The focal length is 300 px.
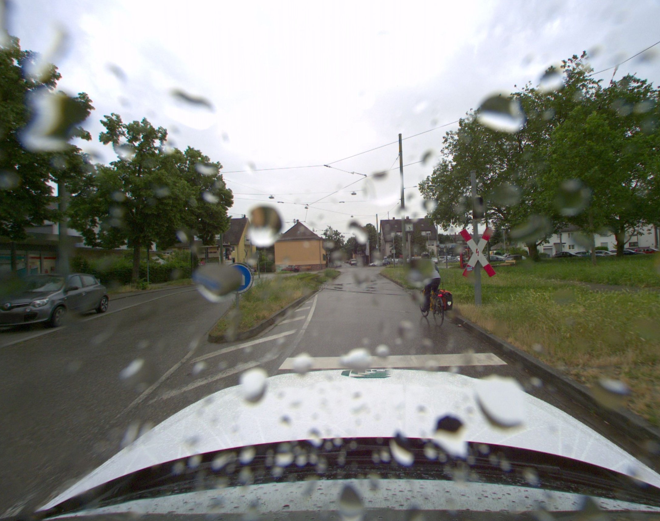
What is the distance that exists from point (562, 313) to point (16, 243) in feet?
77.6

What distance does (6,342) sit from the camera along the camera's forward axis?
7.90 m

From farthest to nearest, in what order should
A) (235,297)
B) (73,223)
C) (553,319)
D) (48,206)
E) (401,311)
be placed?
(73,223), (48,206), (235,297), (401,311), (553,319)

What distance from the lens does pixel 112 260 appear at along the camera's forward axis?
94.6 feet

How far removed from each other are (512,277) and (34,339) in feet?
52.1

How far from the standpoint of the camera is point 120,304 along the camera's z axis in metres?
14.3

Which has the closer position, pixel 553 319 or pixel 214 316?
pixel 553 319

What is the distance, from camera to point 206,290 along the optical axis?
22.0 ft

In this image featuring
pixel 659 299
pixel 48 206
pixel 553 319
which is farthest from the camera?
pixel 48 206

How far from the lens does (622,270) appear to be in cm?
1105

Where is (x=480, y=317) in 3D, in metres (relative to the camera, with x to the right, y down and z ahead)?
(3.38, 1.25, 6.31)

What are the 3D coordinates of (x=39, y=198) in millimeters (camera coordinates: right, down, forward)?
(-12874, -2776, 14879)

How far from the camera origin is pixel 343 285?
18.6 m

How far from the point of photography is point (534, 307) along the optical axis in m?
5.14

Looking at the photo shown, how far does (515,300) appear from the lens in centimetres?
535

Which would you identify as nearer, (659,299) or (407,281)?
(659,299)

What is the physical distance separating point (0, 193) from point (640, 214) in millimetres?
43274

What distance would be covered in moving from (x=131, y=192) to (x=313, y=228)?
50.7 meters

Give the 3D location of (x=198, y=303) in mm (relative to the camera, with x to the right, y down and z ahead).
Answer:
(-2713, 898, 6651)

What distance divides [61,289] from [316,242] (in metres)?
56.3

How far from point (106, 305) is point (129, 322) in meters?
3.61

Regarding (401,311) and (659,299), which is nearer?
(659,299)

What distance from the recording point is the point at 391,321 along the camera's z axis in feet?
23.1
